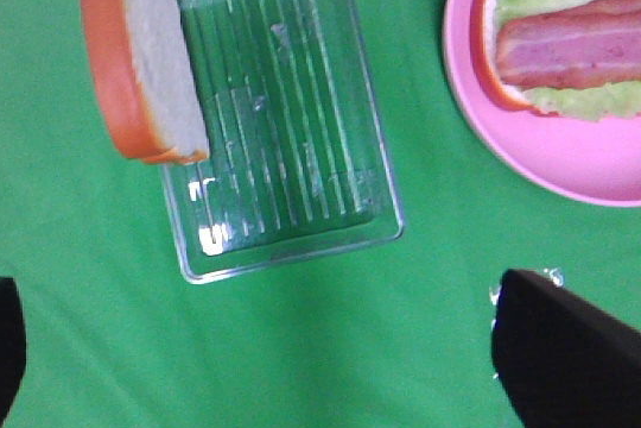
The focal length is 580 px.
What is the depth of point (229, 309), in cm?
38.3
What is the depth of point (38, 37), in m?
0.38
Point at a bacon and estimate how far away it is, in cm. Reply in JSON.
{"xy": [584, 46], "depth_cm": 35.6}
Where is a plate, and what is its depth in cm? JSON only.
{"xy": [586, 162], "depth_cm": 38.0}
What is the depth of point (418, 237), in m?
0.39
